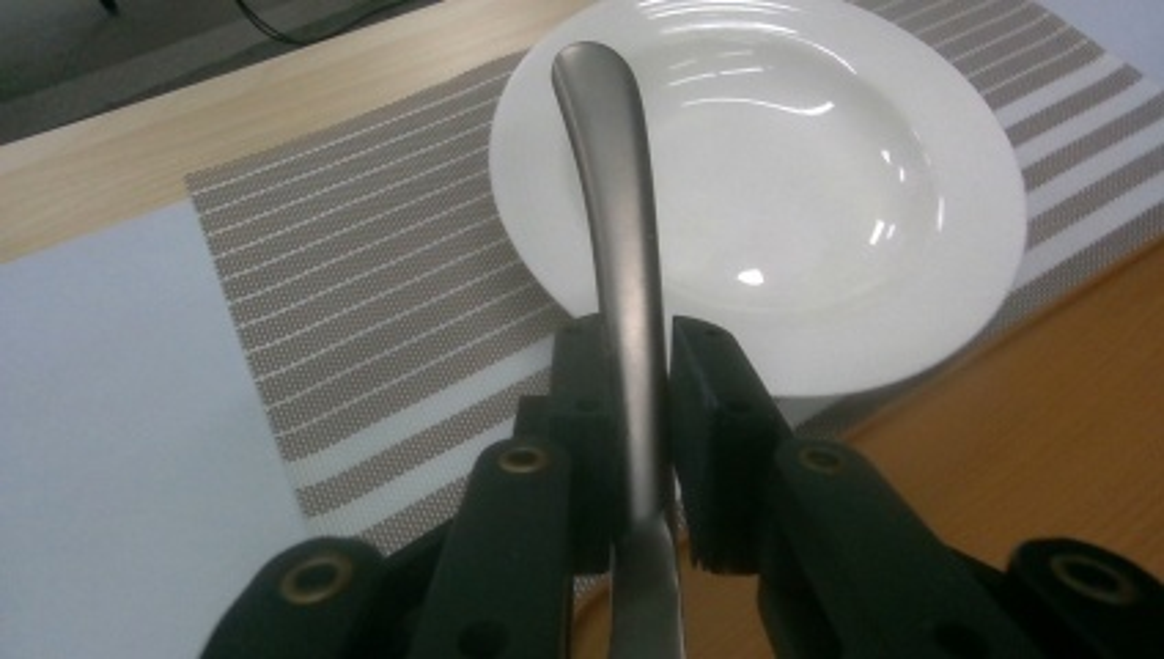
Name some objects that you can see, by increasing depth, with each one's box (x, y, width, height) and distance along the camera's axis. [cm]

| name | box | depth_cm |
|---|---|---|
| white paper sheet | [0, 203, 305, 456] | 20.5 |
| striped placemat | [187, 0, 977, 552] | 23.5 |
| white plate | [489, 0, 538, 395] | 25.8 |

